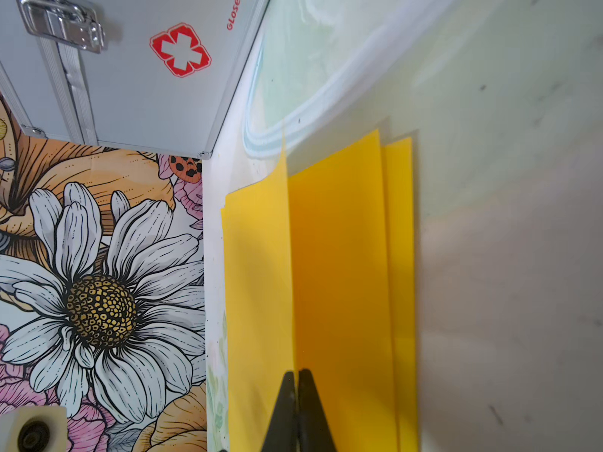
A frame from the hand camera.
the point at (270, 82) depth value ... 0.166 meters
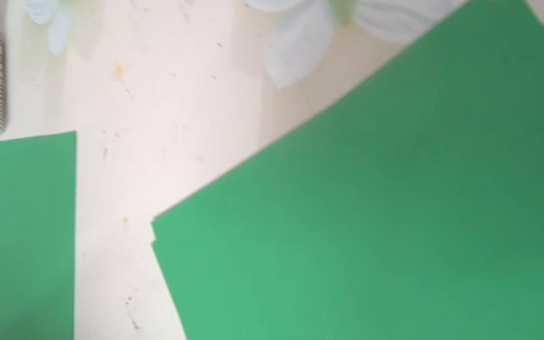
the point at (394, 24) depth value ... 0.161 meters
